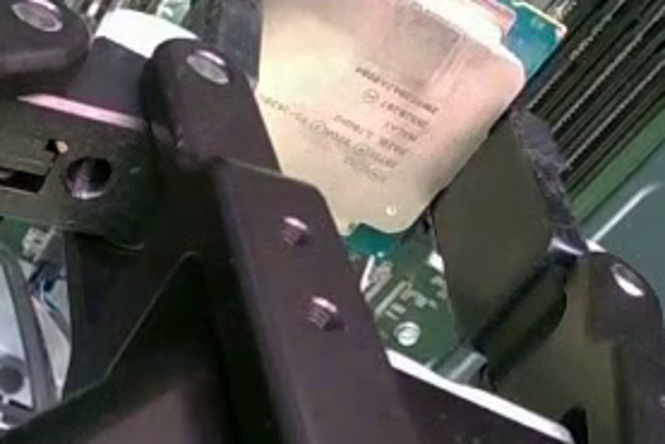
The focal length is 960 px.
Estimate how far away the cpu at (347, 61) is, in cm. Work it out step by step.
True span ≈ 4.1 cm
Endpoints: (262, 10), (480, 141)
Span in pixels = √((480 - 262)² + (141 - 10)²) = 254 px
Depth = focal length · true span / span in pixels = 960 · 4.1 / 254 = 15.5 cm
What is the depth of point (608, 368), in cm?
9.8
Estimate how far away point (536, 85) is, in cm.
24.9
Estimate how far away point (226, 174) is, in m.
0.089
